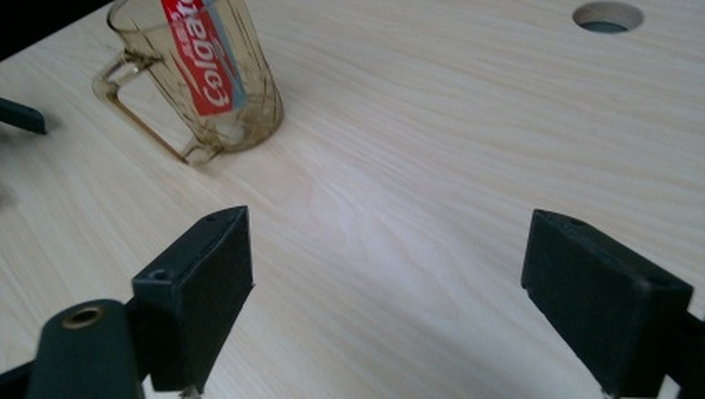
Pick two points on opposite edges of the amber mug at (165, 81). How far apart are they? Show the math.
Physical span ≈ 10.6 cm
Edges: (93, 81), (273, 81)
Span in pixels = 273 − 93 = 180 px
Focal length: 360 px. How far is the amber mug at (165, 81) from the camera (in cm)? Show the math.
Distance = focal length × physical span / span in pixels = 360 × 10.6 / 180 = 21.2 cm
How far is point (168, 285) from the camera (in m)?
0.062
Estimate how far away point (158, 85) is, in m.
0.222
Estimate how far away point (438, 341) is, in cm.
17.4
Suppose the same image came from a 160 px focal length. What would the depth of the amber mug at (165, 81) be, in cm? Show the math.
Distance = focal length × physical span / span in pixels = 160 × 10.6 / 180 = 9.4 cm
